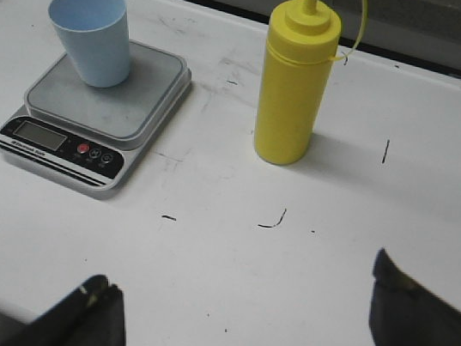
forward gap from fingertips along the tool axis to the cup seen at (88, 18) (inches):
15.2
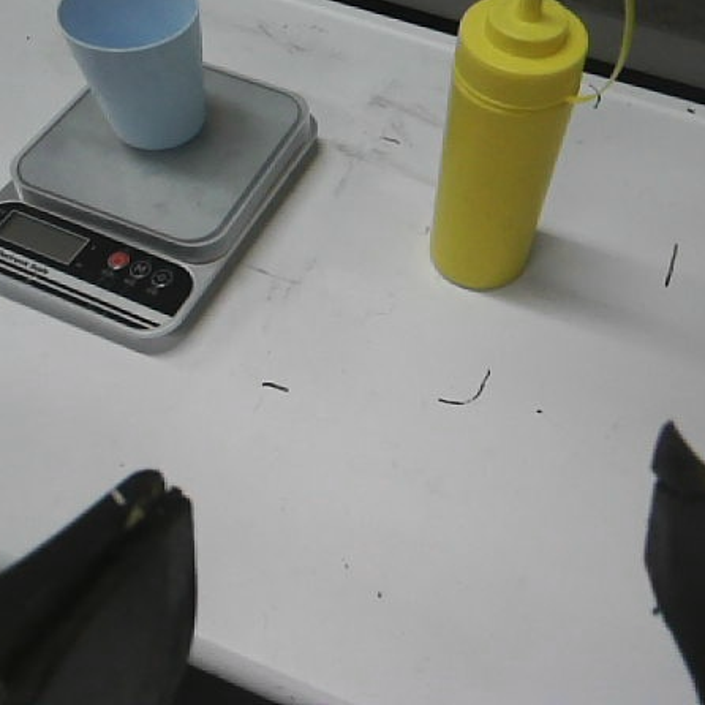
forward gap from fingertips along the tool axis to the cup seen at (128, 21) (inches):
15.2
